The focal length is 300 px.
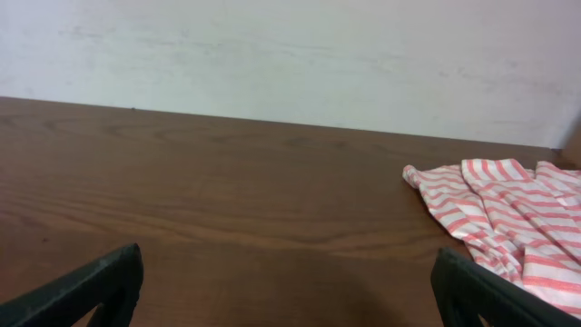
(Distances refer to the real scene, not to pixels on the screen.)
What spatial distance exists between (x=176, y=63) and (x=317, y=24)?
27.6 centimetres

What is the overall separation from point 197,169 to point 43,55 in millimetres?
429

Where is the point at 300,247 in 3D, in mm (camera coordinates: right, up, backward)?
(14, -94, -326)

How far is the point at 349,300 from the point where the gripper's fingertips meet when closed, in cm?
21.1

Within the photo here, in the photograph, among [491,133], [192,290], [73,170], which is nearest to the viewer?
[192,290]

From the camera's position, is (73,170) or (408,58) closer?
(73,170)

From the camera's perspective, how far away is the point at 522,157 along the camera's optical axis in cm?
57.5

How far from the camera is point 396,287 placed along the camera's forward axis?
0.291 m

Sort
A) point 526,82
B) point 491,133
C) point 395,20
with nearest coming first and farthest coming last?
point 395,20 < point 526,82 < point 491,133

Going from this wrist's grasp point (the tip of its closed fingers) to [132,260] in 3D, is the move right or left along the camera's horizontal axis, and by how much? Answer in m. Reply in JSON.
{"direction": "left", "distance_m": 0.048}

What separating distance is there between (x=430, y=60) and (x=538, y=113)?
0.851 feet

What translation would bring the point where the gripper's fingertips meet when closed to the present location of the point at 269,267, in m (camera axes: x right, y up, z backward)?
(-0.019, -0.072, -0.204)

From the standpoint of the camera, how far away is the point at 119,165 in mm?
434

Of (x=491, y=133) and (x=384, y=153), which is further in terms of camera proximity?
(x=491, y=133)

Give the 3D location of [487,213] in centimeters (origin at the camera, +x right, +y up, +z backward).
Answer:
(26.2, -6.7, -38.3)

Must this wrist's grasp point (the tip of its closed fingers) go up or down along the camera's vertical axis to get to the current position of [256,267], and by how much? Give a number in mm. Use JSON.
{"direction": "down", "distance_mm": 72}

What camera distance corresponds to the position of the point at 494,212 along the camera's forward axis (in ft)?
1.252

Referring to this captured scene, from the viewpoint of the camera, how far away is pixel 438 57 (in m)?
0.547

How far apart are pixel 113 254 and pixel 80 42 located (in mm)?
639

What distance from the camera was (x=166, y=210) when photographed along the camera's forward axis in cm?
36.0

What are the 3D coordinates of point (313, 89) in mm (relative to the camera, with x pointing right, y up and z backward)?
(51, 144, -584)

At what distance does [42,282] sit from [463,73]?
27.14 inches

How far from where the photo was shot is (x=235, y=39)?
0.542 metres

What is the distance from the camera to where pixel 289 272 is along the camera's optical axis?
11.63 inches

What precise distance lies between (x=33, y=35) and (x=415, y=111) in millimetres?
758

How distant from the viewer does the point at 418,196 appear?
16.86 inches

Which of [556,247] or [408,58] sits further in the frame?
[408,58]
